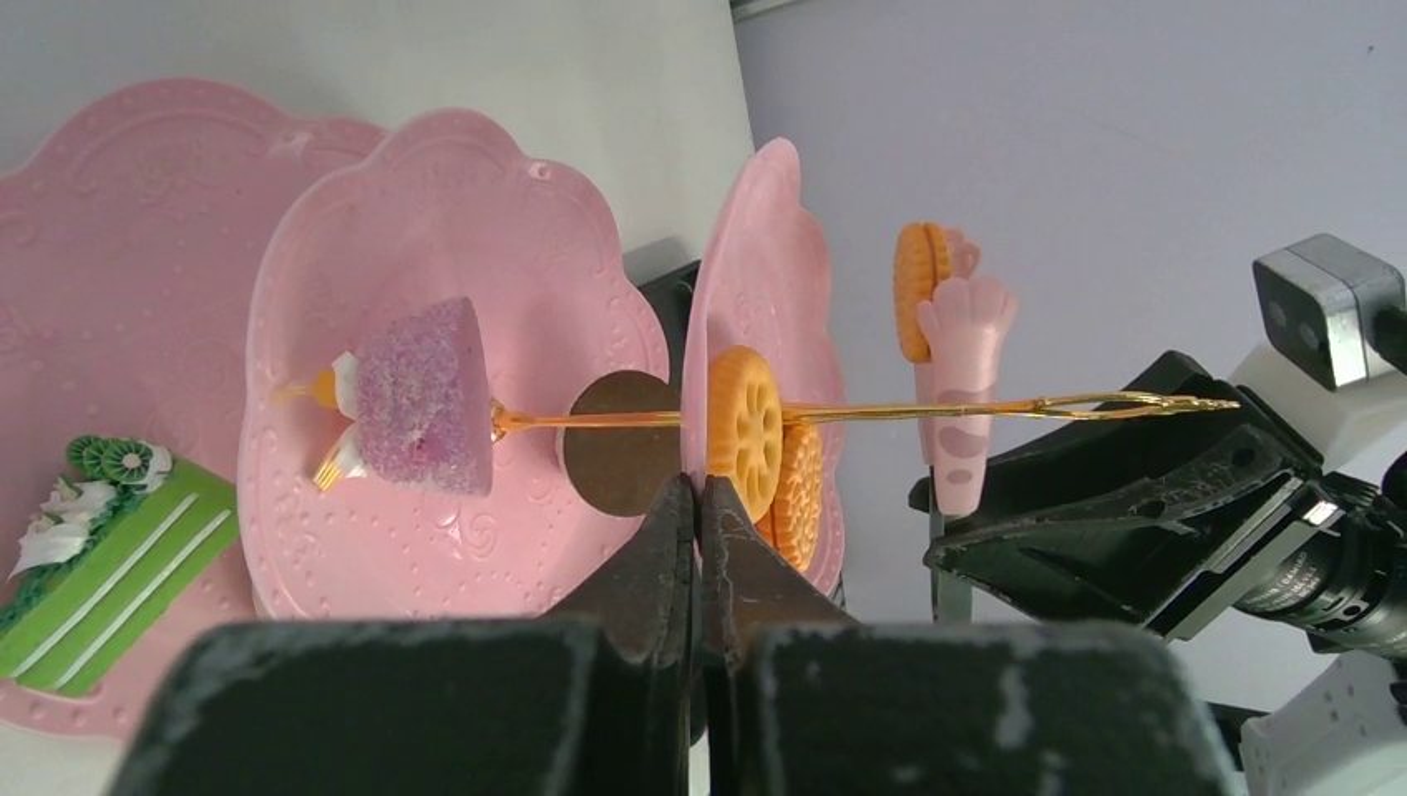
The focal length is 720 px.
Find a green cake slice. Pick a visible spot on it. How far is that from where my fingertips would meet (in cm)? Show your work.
Where the fingertips would meet: at (699, 486), depth ≈ 14.9 cm
Green cake slice: at (95, 596), depth ≈ 20.2 cm
Forward = object depth - fingertip depth = 20.2 - 14.9 = 5.3 cm
Right of the fingertips ≈ -17.3 cm
Down from the fingertips ≈ 3.8 cm
Distance = √(forward² + right² + down²) = √(5.3² + (-17.3)² + 3.8²) = 18.5 cm
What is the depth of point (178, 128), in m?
0.247
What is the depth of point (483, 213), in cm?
23.0
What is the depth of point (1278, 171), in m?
0.663
